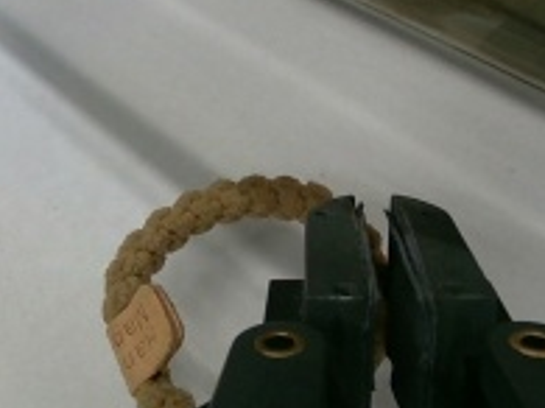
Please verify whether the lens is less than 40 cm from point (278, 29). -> yep
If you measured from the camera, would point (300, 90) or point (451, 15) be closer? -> point (451, 15)
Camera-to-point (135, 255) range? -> 10.6 cm
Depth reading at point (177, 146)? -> 16.1 cm
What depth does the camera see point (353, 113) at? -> 15.5 cm
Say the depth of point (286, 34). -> 17.4 cm
